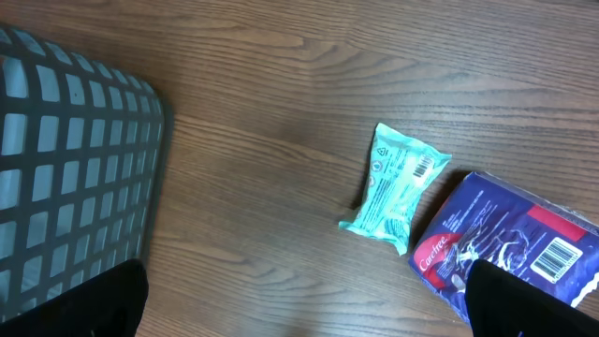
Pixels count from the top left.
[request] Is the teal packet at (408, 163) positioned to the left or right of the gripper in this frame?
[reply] right
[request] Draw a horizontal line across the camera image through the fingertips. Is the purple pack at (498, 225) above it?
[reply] yes
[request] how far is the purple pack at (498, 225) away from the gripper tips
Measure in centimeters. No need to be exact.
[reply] 25 centimeters
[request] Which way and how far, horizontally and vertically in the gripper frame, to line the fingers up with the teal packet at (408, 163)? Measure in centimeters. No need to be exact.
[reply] 12 centimeters to the right, 7 centimeters down
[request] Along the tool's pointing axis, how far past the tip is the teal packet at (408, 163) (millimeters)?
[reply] 226 millimeters
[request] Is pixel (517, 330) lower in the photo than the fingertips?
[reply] yes
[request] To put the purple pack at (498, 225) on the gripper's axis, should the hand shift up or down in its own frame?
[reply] down
